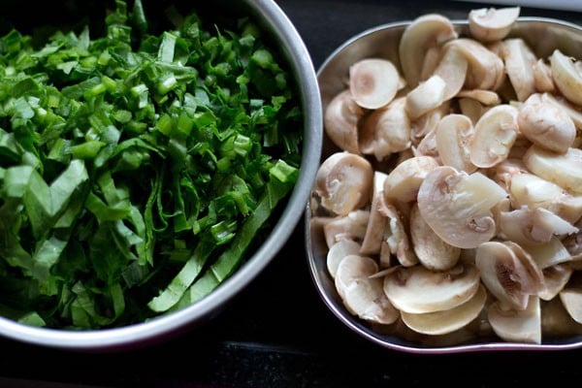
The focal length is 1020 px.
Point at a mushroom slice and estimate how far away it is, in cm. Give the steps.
Pixel: (431, 287)
Endpoints: (384, 292), (479, 283)
Span in pixels = √((479 − 384)² + (292 − 283)²) = 95 px
Real span ≈ 4.0 cm
Depth = focal length × real span ÷ span in pixels = 1020 × 4.0 ÷ 95 = 42.9 cm
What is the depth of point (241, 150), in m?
0.43
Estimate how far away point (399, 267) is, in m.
0.44
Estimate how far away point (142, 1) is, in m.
0.48
